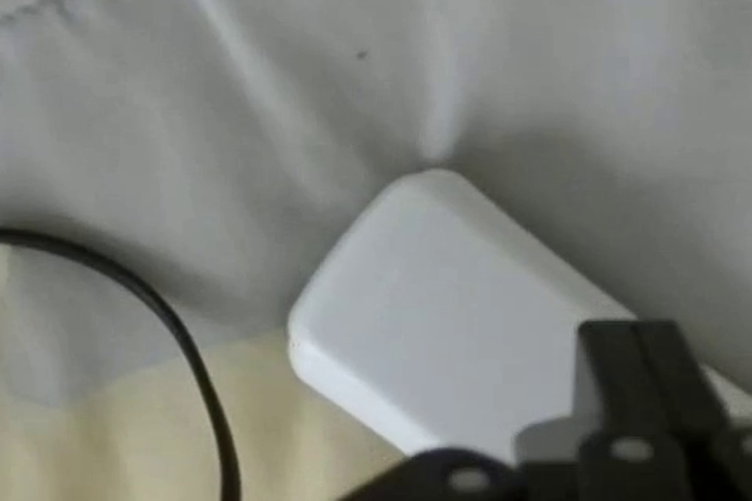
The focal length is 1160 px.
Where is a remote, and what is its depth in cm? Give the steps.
Position in the image: (454, 323)
Opposite edges: (382, 436), (526, 231)
Size in pixels = √((526 - 382)² + (436 - 231)²) = 251 px
True size ≈ 4.5 cm
Distance = focal length · true size / size in pixels = 1160 · 4.5 / 251 = 20.8 cm
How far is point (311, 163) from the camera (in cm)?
21.7
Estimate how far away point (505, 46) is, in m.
0.21
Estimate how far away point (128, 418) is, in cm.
22.6
